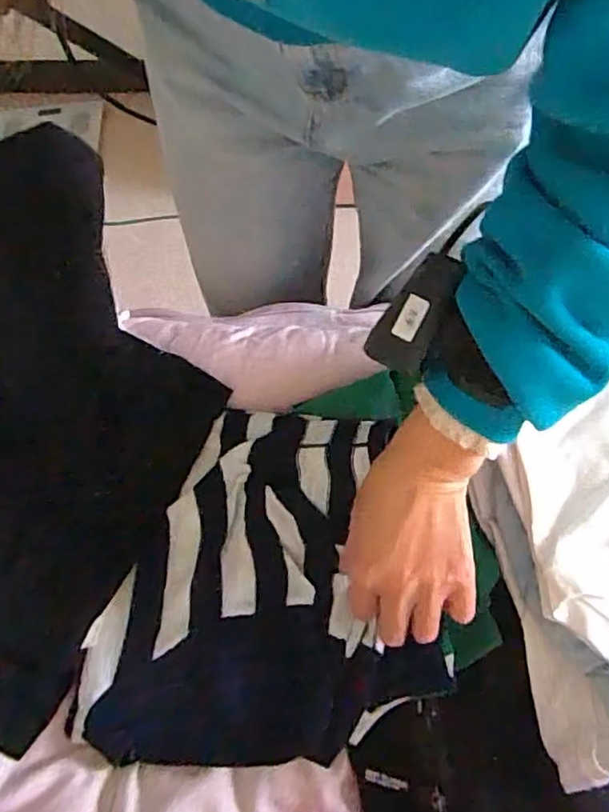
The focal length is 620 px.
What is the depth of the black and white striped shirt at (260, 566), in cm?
42.3
